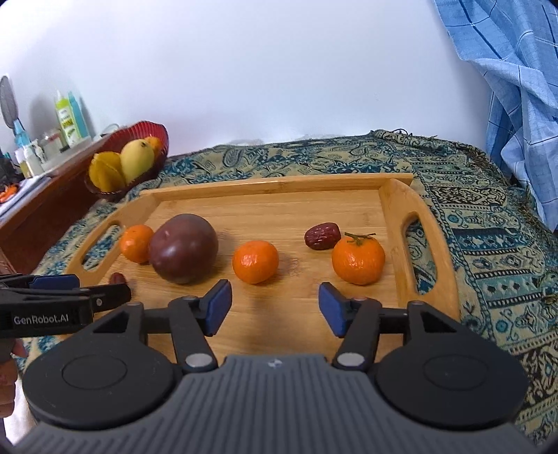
Operator: Does the small orange seen at column 256, row 259 measure less than 60 mm from side to side?
[a] Yes [b] No
Robot: [a] Yes
Operator: Planning a pinch grasp on the small red date seen at column 324, row 235: how wide is it?
[a] 22 mm [b] 45 mm
Robot: [a] 22 mm
Operator: Give me the direct distance from the bamboo tray seen at column 276, row 316 to the dark purple round fruit seen at column 185, row 244.
[a] 51 mm [b] 91 mm
Robot: [b] 91 mm
